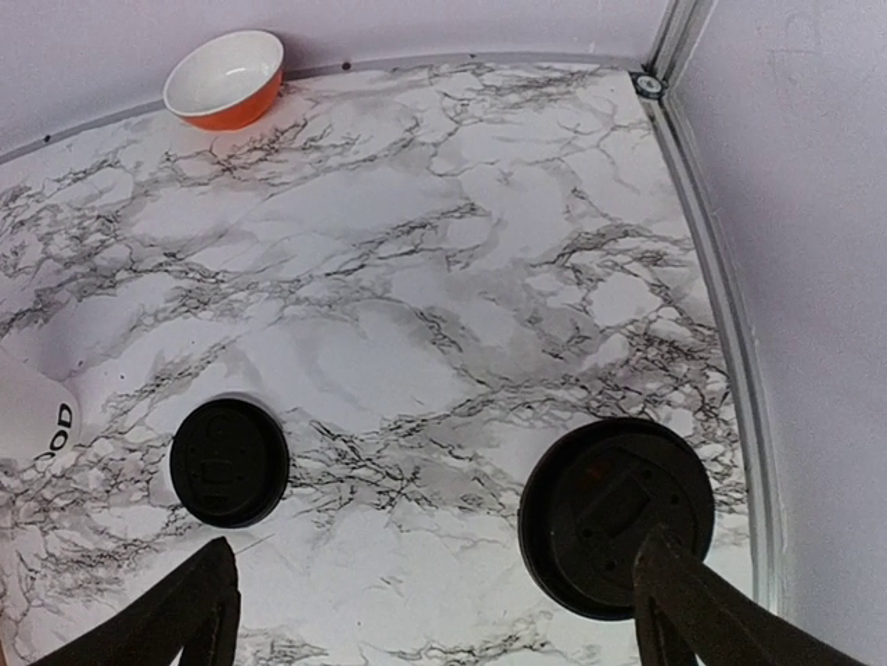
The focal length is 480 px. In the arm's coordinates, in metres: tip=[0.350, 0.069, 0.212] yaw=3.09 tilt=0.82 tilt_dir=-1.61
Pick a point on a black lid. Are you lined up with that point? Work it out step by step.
Black lid: at (229, 458)
Spot straight below the gripper: (441, 528)
Offset right in the picture ≈ -0.136 m
Offset up in the picture ≈ 0.040 m
Picture right, in the arm's axes = (cos(yaw), sin(yaw)) = (cos(3.09), sin(3.09)) = (-0.999, 0.052)
Picture up, in the arm's axes = (-sin(yaw), cos(yaw)) = (-0.052, -0.999)
Move = offset right * picture right + offset up * picture up = -0.136 * (-0.999, 0.052) + 0.040 * (-0.052, -0.999) = (0.134, -0.047) m
New position = tip + move = (0.350, 0.069) + (0.134, -0.047) = (0.484, 0.022) m
Distance to move = sqrt(0.134^2 + (-0.047)^2) = 0.142 m
Lined up (within 0.02 m)? 0.142 >= 0.02, so no
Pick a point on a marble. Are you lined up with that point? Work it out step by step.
Marble: at (435, 262)
Spot straight below the gripper: (441, 528)
Offset right in the picture ≈ 0.000 m
Offset up in the picture ≈ 0.183 m
Picture right, in the arm's axes = (cos(yaw), sin(yaw)) = (cos(3.09), sin(3.09)) = (-0.999, 0.052)
Picture up, in the arm's axes = (-sin(yaw), cos(yaw)) = (-0.052, -0.999)
Move = offset right * picture right + offset up * picture up = 0.000 * (-0.999, 0.052) + 0.183 * (-0.052, -0.999) = (-0.010, -0.183) m
New position = tip + move = (0.350, 0.069) + (-0.010, -0.183) = (0.340, -0.114) m
Distance to move = sqrt((-0.010)^2 + (-0.183)^2) = 0.183 m
Lined up (within 0.02 m)? 0.183 >= 0.02, so no
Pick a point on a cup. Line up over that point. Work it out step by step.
Cup: at (38, 410)
Spot straight below the gripper: (441, 528)
Offset right in the picture ≈ -0.284 m
Offset up in the picture ≈ 0.057 m
Picture right, in the arm's axes = (cos(yaw), sin(yaw)) = (cos(3.09), sin(3.09)) = (-0.999, 0.052)
Picture up, in the arm's axes = (-sin(yaw), cos(yaw)) = (-0.052, -0.999)
Move = offset right * picture right + offset up * picture up = -0.284 * (-0.999, 0.052) + 0.057 * (-0.052, -0.999) = (0.281, -0.072) m
New position = tip + move = (0.350, 0.069) + (0.281, -0.072) = (0.631, -0.003) m
Distance to move = sqrt(0.281^2 + (-0.072)^2) = 0.290 m
Lined up before the move (within 0.02 m)? 0.290 >= 0.02, so no
